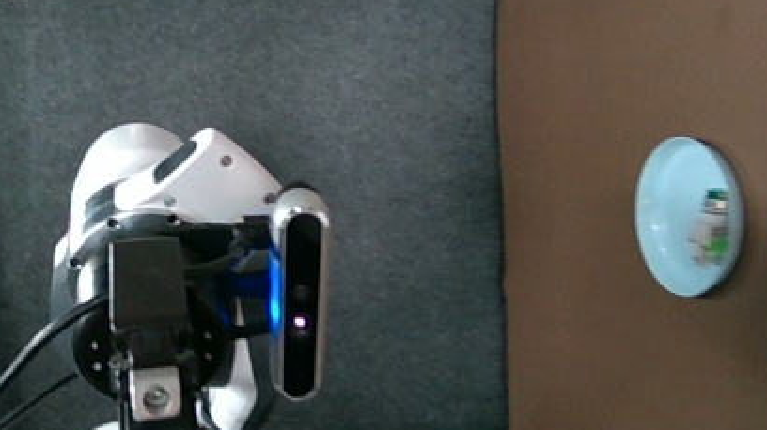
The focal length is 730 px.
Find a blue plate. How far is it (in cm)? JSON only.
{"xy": [687, 198], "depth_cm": 82.9}
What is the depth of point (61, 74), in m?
1.454
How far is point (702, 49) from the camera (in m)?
0.801
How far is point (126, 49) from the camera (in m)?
1.453
